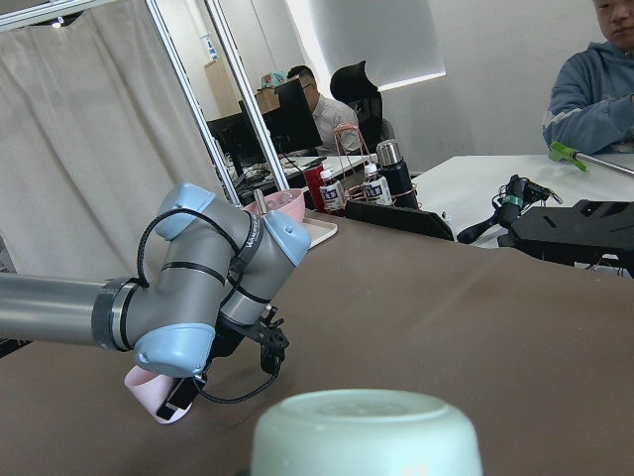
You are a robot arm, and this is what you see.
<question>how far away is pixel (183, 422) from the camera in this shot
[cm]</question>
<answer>65.7 cm</answer>
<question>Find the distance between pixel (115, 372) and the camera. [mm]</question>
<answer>873 mm</answer>
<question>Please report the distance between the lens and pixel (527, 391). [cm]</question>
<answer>49.6 cm</answer>
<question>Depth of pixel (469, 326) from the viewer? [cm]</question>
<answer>63.0 cm</answer>
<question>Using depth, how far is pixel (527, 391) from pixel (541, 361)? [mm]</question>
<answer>49 mm</answer>
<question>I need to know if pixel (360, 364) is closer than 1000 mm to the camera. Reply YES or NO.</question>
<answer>YES</answer>
